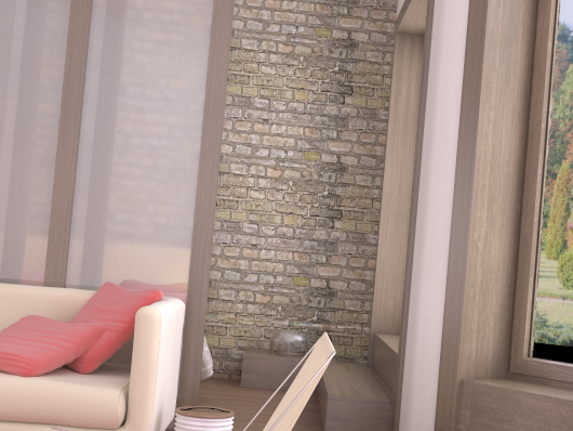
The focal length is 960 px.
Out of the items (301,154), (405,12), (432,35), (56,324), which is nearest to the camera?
(56,324)

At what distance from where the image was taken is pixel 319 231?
7646mm

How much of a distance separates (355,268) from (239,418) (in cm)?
217

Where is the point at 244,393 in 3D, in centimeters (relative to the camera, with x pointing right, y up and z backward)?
(-29, -126, -683)

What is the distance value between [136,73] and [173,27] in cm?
29

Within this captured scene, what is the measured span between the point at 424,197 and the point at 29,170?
201 cm

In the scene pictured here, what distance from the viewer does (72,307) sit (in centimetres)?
455

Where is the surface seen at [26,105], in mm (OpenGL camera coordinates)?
(-1293, 547, -4901)

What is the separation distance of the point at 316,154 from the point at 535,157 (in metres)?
3.11

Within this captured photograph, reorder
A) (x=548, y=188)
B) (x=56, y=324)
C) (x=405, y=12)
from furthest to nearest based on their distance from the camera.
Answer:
(x=405, y=12) > (x=548, y=188) > (x=56, y=324)

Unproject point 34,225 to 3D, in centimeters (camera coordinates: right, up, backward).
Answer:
(-125, -5, -487)

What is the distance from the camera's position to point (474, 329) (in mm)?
4585

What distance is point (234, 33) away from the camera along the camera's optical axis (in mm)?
7717

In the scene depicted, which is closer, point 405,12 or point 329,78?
point 405,12

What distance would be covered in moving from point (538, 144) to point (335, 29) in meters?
3.31

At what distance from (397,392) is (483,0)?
2142 millimetres

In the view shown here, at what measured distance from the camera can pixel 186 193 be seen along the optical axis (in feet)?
15.8

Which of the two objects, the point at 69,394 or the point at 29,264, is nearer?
the point at 69,394

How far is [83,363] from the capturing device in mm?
4025

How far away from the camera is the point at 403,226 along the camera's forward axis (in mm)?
7203

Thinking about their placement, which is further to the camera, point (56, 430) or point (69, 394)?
point (69, 394)

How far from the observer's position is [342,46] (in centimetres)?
771

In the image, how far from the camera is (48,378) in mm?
3807
